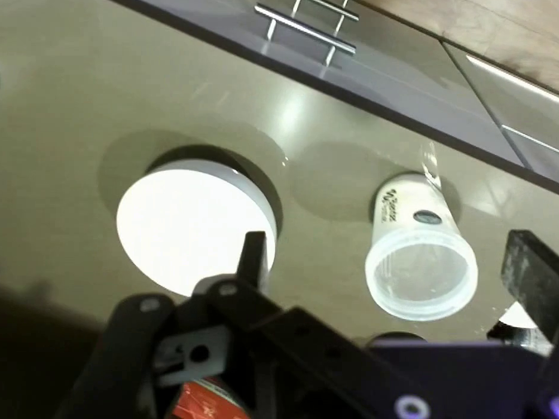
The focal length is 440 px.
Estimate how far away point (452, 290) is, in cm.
36.5
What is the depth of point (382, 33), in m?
0.89
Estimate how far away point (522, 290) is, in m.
0.15
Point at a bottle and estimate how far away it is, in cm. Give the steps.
Pixel: (417, 219)
Edge pixels: (365, 276), (457, 228)
Size in the image = √((457 - 365)² + (276 - 228)²) = 104 px
Actual size ≈ 8.6 cm
Distance from the camera = focal length · actual size / size in the image = 440 · 8.6 / 104 = 36.4 cm
